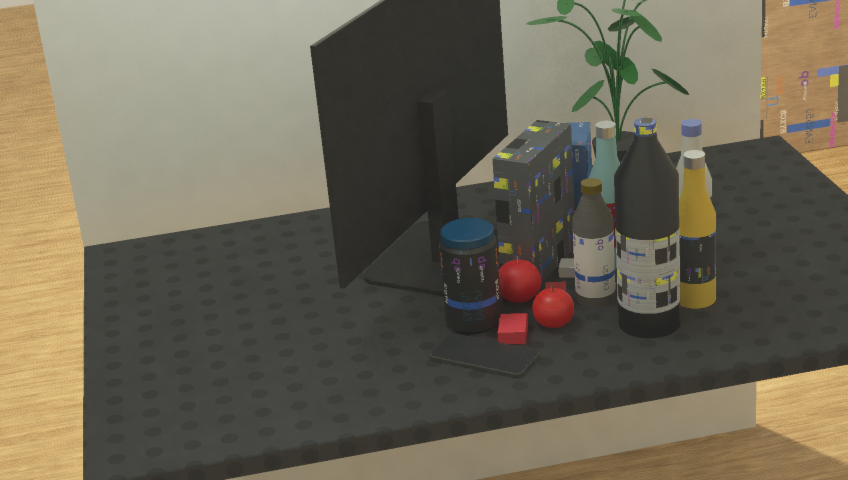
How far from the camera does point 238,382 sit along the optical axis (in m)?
2.117

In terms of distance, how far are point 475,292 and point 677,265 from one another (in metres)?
0.286

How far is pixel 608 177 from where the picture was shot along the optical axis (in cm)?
225.8

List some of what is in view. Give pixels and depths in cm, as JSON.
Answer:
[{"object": "jar", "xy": [470, 275], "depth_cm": 213.5}, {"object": "box", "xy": [535, 196], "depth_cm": 223.6}]

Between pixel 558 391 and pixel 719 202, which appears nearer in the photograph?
pixel 558 391

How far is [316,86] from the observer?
6.571 feet

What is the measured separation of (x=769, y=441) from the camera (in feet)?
10.172

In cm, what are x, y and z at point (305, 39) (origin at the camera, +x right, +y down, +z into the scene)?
(-20.5, -34.6, 260.7)

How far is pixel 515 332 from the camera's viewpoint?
213.7 centimetres

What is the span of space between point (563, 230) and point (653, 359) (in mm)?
341

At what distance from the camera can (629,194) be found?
2042 mm

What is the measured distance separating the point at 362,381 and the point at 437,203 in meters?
0.360

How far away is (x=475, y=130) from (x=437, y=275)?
10.86 inches

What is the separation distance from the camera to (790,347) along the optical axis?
2076 mm

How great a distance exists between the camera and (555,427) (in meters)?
3.052

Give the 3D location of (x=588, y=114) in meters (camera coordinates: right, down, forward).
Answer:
(0.302, -0.231, 2.774)

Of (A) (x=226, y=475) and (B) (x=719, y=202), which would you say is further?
(B) (x=719, y=202)

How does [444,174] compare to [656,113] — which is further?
[656,113]
